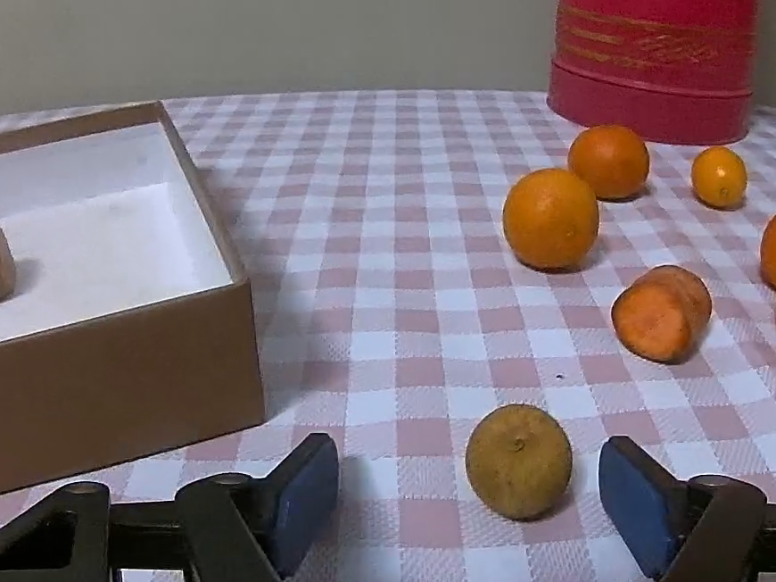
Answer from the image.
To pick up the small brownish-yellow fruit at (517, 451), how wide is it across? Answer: 2.7cm
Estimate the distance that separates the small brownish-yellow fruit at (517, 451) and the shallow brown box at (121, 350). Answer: 10.0cm
